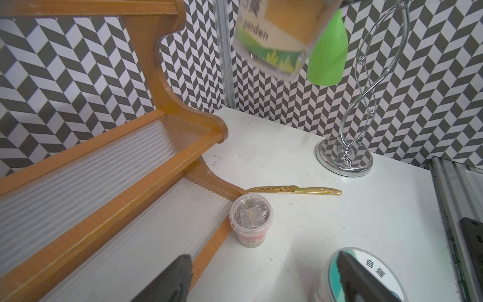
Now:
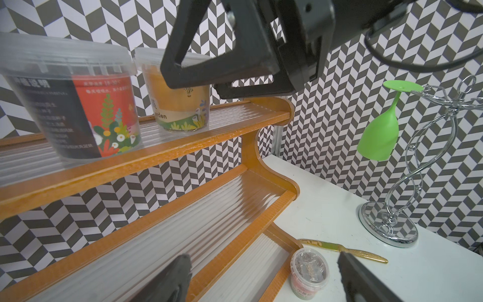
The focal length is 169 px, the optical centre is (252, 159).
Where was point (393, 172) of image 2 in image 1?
[350, 102]
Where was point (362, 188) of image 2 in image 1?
[322, 127]
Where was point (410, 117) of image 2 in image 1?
[364, 29]
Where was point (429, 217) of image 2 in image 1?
[386, 143]
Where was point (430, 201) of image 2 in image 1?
[386, 127]
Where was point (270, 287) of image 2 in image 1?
[209, 243]
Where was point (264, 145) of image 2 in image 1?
[213, 97]
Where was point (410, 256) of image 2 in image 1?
[365, 183]
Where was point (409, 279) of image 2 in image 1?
[362, 205]
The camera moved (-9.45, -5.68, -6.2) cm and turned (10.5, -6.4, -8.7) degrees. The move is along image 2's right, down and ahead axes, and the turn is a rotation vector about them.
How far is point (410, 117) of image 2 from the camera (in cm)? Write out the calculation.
Match in image 1: (364, 29)
Lens distortion: small, but non-square pixels can throw off triangulation
Estimated depth ≈ 46.8 cm
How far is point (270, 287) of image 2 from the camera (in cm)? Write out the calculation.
Match in image 1: (209, 243)
Lens distortion: small, but non-square pixels can throw off triangulation
Estimated depth ≈ 31.8 cm
